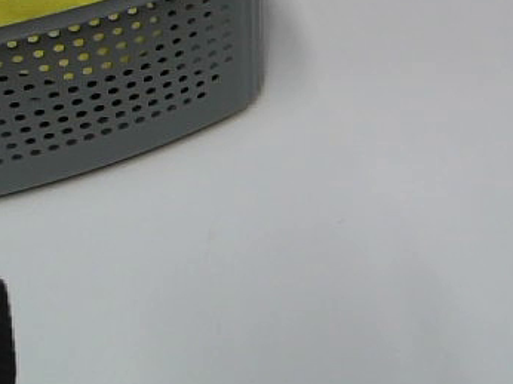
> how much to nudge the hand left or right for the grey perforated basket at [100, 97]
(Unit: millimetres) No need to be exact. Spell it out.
Left by one hundred six millimetres
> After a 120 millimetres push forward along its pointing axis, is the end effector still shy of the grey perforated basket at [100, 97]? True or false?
True
